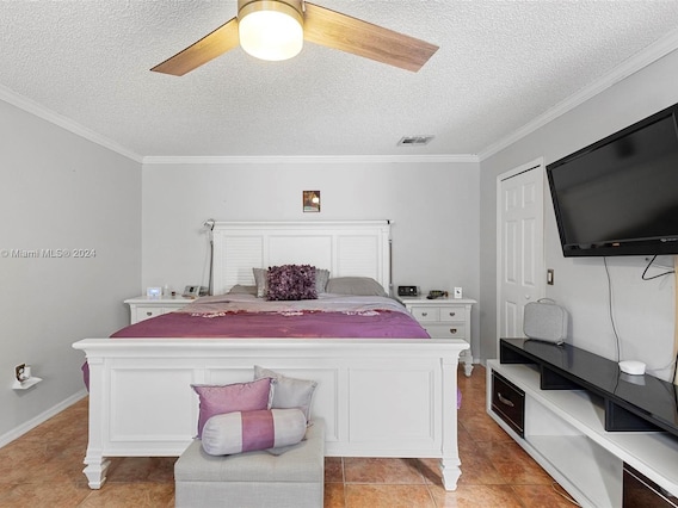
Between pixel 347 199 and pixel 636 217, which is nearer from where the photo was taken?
pixel 636 217

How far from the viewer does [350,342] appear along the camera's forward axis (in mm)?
2032

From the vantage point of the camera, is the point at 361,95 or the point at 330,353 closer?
the point at 330,353

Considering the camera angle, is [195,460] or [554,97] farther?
[554,97]

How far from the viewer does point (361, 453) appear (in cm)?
203

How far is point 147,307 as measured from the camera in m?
3.84

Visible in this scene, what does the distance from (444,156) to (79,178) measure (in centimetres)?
382

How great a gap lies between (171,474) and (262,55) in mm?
2326

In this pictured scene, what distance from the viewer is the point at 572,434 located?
2.49 meters

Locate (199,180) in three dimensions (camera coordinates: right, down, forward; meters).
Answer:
(-1.67, -0.88, 4.33)

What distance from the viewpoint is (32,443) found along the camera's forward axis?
8.20 feet

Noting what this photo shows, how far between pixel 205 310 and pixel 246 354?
1.10m

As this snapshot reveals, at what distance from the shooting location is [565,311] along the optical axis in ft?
8.79

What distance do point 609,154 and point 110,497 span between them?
3.31 metres

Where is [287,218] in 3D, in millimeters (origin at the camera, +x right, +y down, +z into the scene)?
(-628, -422, 4369)

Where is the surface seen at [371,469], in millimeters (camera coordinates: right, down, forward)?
(195, 1308, 2240)

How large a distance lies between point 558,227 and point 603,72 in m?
1.01

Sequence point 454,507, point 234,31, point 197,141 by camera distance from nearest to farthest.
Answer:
point 234,31 < point 454,507 < point 197,141

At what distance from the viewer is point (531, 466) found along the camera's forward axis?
2312 mm

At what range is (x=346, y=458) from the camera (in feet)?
7.77

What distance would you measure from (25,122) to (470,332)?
15.3 ft

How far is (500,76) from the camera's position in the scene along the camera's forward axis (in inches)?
96.7

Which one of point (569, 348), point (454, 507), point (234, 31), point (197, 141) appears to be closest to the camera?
point (234, 31)
